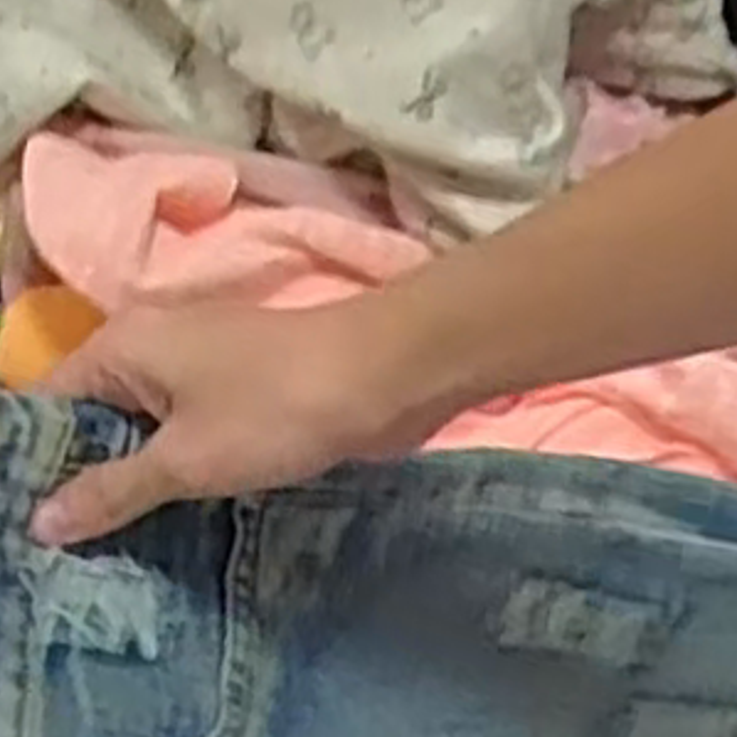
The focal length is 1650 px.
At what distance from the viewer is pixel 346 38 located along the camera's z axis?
0.677m

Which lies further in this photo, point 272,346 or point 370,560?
point 370,560

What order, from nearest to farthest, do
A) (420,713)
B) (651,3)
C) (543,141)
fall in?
1. (420,713)
2. (543,141)
3. (651,3)

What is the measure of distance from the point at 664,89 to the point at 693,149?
0.398 meters

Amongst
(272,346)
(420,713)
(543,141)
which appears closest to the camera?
(272,346)

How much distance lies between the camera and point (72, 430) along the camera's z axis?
0.476 m

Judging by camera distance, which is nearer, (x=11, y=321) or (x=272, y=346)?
(x=272, y=346)

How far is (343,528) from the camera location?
1.791ft

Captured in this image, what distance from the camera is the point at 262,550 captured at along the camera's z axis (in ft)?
1.742

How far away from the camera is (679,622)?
0.594 meters

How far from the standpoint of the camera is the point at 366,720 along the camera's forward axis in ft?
1.788

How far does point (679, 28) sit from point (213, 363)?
0.377 metres

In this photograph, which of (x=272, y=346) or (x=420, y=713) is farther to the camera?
(x=420, y=713)

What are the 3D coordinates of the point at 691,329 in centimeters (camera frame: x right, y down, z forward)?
(8.0, -1.0, 41.0)

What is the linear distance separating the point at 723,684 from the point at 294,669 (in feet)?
0.582

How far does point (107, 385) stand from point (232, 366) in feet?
0.156

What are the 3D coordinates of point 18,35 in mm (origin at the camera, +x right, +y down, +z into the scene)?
(-147, -140, 710)

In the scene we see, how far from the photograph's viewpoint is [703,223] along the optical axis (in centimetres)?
38.9

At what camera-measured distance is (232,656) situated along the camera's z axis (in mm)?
517

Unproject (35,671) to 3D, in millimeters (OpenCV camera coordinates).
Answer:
(-97, 89, 482)

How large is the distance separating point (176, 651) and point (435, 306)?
0.147 meters

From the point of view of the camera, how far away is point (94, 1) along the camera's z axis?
2.424 ft

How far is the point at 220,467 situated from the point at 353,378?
0.047 m
